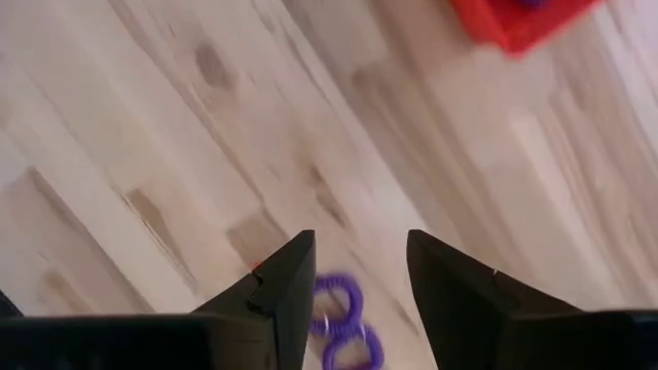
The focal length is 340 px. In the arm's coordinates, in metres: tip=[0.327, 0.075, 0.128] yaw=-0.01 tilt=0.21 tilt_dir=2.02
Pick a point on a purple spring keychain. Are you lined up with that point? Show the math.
Purple spring keychain: at (345, 329)
Where the gripper would land: (366, 179)
Offset right in the picture ~ -0.013 m
Offset up in the picture ~ -0.120 m
Picture right, in the arm's axes = (cos(yaw), sin(yaw)) = (cos(-0.01), sin(-0.01)) = (1.000, -0.010)
Picture up, in the arm's axes = (-sin(yaw), cos(yaw)) = (0.010, 1.000)
Move = offset right * picture right + offset up * picture up = -0.013 * (1.000, -0.010) + (-0.120) * (0.010, 1.000) = (-0.014, -0.120) m
Target = tip + move = (0.327, 0.075) + (-0.014, -0.120) = (0.313, -0.045) m
Length of the move = sqrt((-0.014)**2 + (-0.120)**2) = 0.121 m
Lined up (within 0.02 m)? 0.121 >= 0.02, so no
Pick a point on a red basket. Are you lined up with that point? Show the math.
Red basket: at (512, 25)
Where the gripper would land: (366, 179)
Offset right in the picture ~ 0.073 m
Offset up in the picture ~ 0.090 m
Picture right, in the arm's axes = (cos(yaw), sin(yaw)) = (cos(-0.01), sin(-0.01)) = (1.000, -0.010)
Picture up, in the arm's axes = (-sin(yaw), cos(yaw)) = (0.010, 1.000)
Move = offset right * picture right + offset up * picture up = 0.073 * (1.000, -0.010) + 0.090 * (0.010, 1.000) = (0.074, 0.089) m
Target = tip + move = (0.327, 0.075) + (0.074, 0.089) = (0.401, 0.164) m
Length of the move = sqrt(0.074**2 + 0.089**2) = 0.116 m
Lined up (within 0.02 m)? 0.116 >= 0.02, so no
